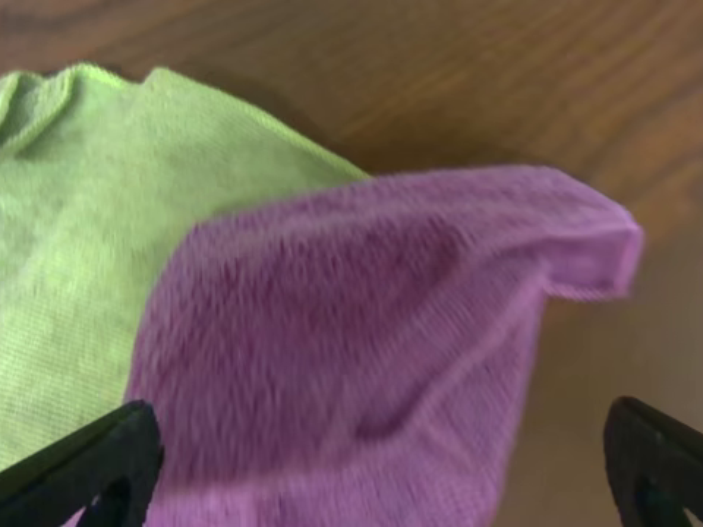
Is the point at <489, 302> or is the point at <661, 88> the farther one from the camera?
the point at <661, 88>
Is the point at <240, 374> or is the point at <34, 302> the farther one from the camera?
the point at <34, 302>
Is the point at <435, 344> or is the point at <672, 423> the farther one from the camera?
the point at <435, 344>
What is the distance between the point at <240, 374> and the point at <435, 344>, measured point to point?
0.057 m
